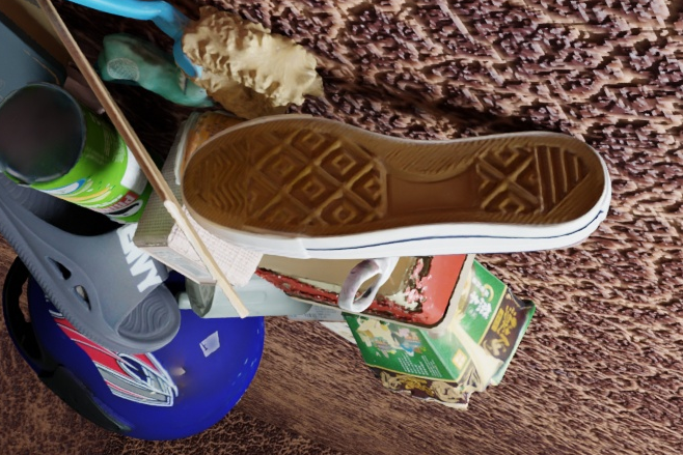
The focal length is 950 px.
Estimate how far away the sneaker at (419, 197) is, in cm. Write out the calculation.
Edges: (181, 186), (609, 186)
Actual size parallel to the image plane: about 25.2 cm
Size in the image = 609 - 181 = 428 px
Depth = focal length * actual size / size in the image = 950 * 25.2 / 428 = 55.9 cm
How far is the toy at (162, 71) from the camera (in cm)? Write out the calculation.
Edges: (97, 64), (213, 102)
Actual size parallel to the image plane: about 8.4 cm
Size in the image = sqrt((213 - 97)^2 + (102 - 64)^2) = 122 px
Depth = focal length * actual size / size in the image = 950 * 8.4 / 122 = 65.4 cm
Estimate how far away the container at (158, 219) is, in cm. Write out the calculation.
Edges: (199, 112), (199, 283)
Actual size parallel to the image plane: about 13.4 cm
Size in the image = 283 - 112 = 171 px
Depth = focal length * actual size / size in the image = 950 * 13.4 / 171 = 74.4 cm
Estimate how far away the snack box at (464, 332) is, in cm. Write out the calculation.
Edges: (374, 373), (535, 306)
Actual size parallel to the image plane: about 14.5 cm
Size in the image = sqrt((535 - 374)^2 + (373 - 306)^2) = 174 px
Depth = focal length * actual size / size in the image = 950 * 14.5 / 174 = 79.2 cm
